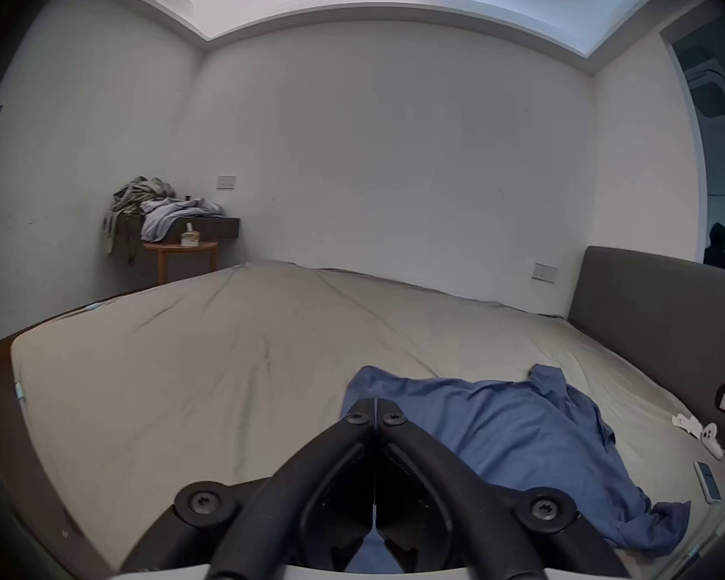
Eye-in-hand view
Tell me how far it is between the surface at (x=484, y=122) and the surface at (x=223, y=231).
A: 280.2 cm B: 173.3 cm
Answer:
B
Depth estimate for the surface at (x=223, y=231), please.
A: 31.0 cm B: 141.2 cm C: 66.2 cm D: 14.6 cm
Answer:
B
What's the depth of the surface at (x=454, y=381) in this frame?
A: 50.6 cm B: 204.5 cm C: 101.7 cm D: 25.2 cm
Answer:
A
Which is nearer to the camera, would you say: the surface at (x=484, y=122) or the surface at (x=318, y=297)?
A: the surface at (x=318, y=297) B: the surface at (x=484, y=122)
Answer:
A
